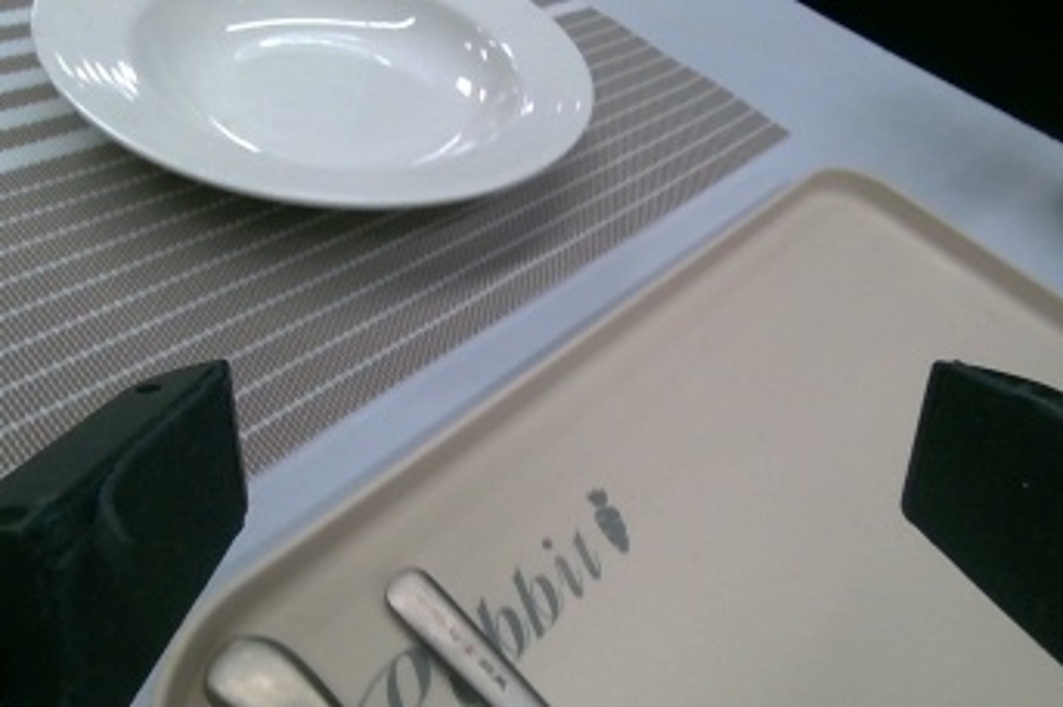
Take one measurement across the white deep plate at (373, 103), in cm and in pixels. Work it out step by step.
True span ~ 18.6 cm
Edges: (75, 103), (590, 103)
Span in the image = 590 - 75 = 515 px
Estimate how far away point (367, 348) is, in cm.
22.1
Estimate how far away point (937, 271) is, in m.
0.315
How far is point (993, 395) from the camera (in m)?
0.080
